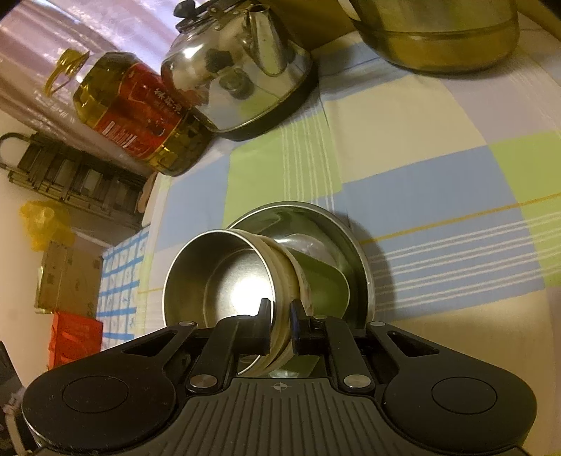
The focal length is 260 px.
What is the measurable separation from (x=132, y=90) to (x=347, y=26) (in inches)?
16.11

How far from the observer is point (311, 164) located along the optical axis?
1.026 feet

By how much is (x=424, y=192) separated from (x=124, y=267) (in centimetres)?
131.6

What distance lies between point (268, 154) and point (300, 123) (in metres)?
0.067

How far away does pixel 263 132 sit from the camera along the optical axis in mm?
390

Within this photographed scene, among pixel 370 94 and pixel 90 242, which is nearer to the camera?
pixel 370 94

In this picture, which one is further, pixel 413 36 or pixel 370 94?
pixel 370 94

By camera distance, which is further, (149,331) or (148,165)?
(148,165)

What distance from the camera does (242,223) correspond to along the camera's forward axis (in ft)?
0.972

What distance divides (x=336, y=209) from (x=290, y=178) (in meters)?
0.086

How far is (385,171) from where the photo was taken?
249mm

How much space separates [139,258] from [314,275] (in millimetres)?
1077

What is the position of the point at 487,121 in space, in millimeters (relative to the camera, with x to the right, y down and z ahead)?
(223, -129, 190)

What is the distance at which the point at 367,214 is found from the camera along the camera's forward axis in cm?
24.6

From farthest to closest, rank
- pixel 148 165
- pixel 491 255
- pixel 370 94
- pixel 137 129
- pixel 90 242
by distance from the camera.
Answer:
1. pixel 90 242
2. pixel 148 165
3. pixel 137 129
4. pixel 370 94
5. pixel 491 255

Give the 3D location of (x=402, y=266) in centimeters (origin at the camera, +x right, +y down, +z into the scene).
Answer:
(10.7, 2.1, 20.9)

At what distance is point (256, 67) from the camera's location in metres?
0.301

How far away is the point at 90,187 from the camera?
1.703m

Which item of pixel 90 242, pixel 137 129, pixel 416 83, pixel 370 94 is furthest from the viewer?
pixel 90 242

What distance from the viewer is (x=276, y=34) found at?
234 millimetres

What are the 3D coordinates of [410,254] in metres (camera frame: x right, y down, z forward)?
(0.115, 0.011, 0.208)

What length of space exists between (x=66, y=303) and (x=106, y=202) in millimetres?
998

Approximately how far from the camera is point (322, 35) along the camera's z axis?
0.381 meters
